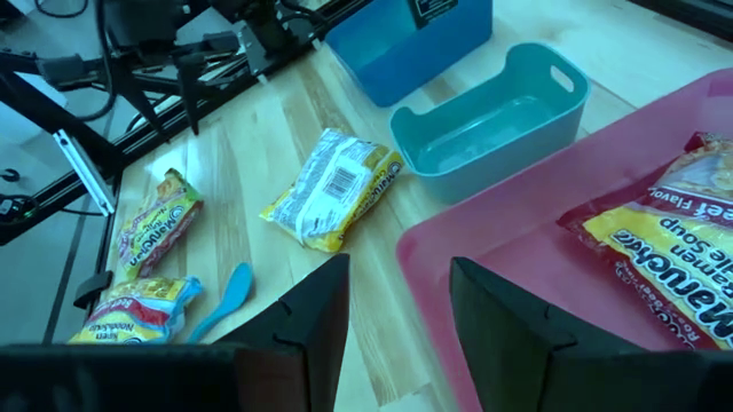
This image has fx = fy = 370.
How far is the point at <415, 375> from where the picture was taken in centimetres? around 27.5cm
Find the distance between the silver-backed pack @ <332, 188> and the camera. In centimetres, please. around 36.4cm
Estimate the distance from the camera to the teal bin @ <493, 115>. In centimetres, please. around 37.5cm
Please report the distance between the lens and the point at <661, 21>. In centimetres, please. around 36.0cm
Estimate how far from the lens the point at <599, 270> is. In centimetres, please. around 26.5cm
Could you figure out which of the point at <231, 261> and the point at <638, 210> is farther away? the point at <231, 261>
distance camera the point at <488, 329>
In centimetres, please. around 8.0cm
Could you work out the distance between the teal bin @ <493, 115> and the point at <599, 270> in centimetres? around 18.2cm
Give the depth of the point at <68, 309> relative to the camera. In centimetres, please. around 181.9cm
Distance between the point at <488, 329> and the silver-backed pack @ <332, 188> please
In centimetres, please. around 29.4cm
